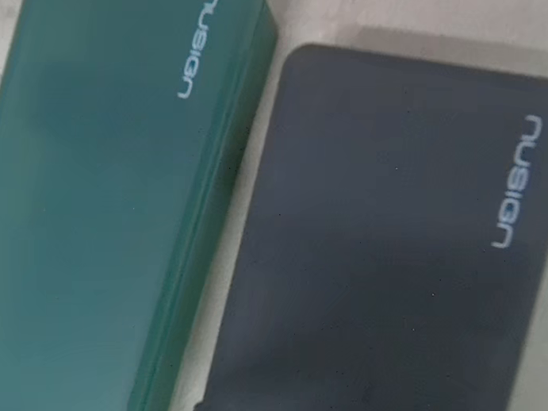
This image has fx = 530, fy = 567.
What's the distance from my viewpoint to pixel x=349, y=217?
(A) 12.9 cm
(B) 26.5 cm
(A)

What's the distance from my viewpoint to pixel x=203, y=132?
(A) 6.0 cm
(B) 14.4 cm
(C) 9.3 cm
(B)

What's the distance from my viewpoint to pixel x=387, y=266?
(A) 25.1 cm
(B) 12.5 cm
(B)

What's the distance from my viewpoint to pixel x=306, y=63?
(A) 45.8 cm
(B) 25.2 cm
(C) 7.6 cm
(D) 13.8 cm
(D)

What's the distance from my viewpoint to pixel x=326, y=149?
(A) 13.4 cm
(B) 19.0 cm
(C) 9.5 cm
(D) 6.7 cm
(A)

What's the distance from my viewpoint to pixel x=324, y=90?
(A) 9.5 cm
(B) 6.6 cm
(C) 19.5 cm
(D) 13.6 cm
(D)

